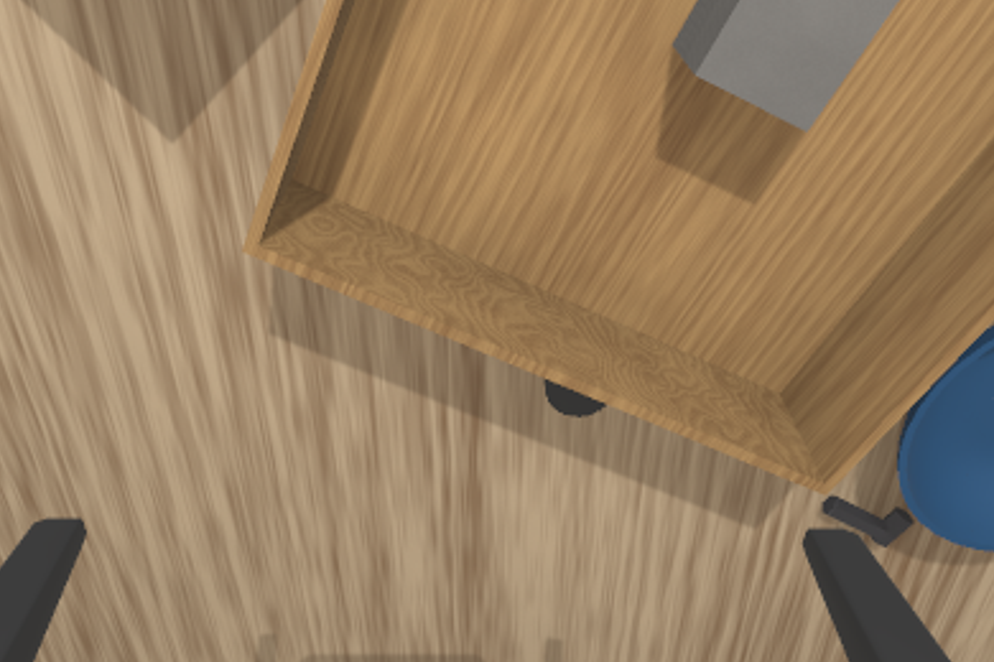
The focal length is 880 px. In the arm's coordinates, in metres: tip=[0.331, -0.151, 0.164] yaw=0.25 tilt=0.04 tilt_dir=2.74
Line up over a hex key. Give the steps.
Hex key: pixel (867, 520)
Spot straight below the gripper: (465, 111)
Offset right in the image ≈ 0.178 m
Offset up in the image ≈ -0.169 m
Image right, in the arm's axes = (cos(yaw), sin(yaw)) = (cos(0.25), sin(0.25)) = (0.969, 0.247)
Image up, in the arm's axes = (-sin(yaw), cos(yaw)) = (-0.247, 0.969)
Move = offset right * image right + offset up * image up = 0.178 * (0.969, 0.247) + (-0.169) * (-0.247, 0.969) = (0.214, -0.120) m
New position = tip + move = (0.331, -0.151) + (0.214, -0.120) = (0.545, -0.271) m
Length of the move = sqrt(0.214^2 + (-0.120)^2) = 0.245 m
Lined up before moving (within 0.02 m)? 0.245 >= 0.02, so no
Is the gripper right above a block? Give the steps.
Block: pixel (783, 36)
Spot straight below the gripper: (465, 111)
Offset right in the image ≈ 0.086 m
Offset up in the image ≈ 0.031 m
Image right, in the arm's axes = (cos(yaw), sin(yaw)) = (cos(0.25), sin(0.25)) = (0.969, 0.247)
Image up, in the arm's axes = (-sin(yaw), cos(yaw)) = (-0.247, 0.969)
Move = offset right * image right + offset up * image up = 0.086 * (0.969, 0.247) + 0.031 * (-0.247, 0.969) = (0.076, 0.051) m
New position = tip + move = (0.331, -0.151) + (0.076, 0.051) = (0.407, -0.100) m
Length of the move = sqrt(0.076^2 + 0.051^2) = 0.092 m
Lined up (within 0.02 m)? 0.092 >= 0.02, so no
